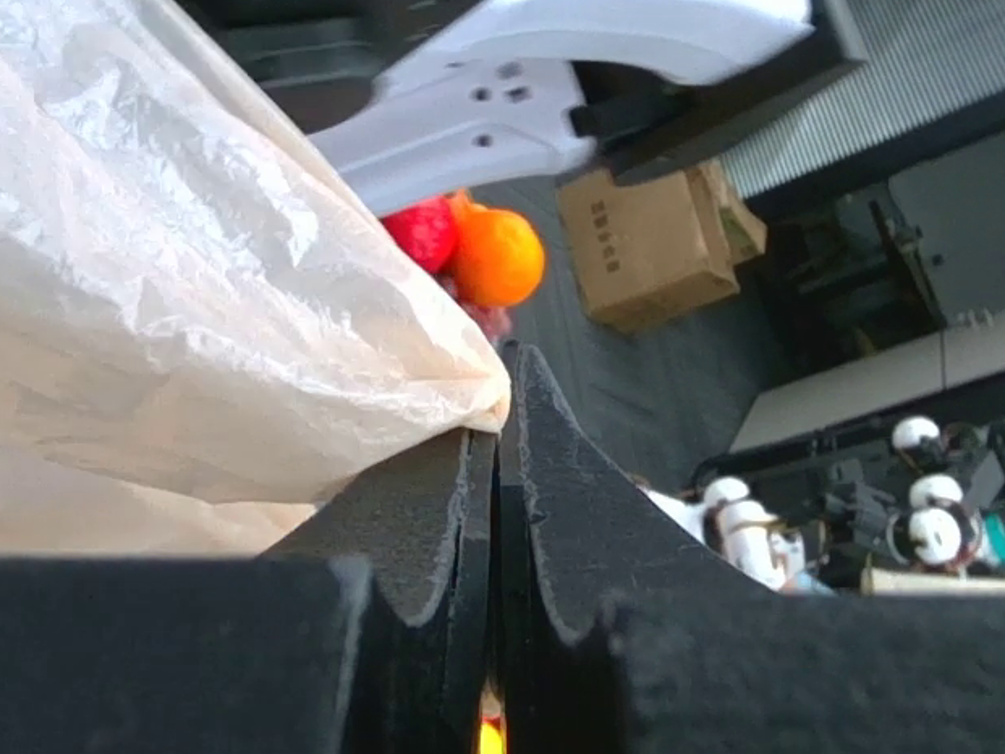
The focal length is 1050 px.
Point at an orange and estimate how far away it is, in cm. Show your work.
Location: (497, 262)
Edge pixels: (484, 306), (508, 210)
Size in the image = sqrt((508 - 484)^2 + (306 - 210)^2) = 99 px
Actual size: about 7.7 cm
Depth = focal length * actual size / size in the image = 1050 * 7.7 / 99 = 81.7 cm
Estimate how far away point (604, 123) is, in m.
0.402
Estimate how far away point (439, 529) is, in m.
0.085
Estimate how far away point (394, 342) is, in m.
0.106
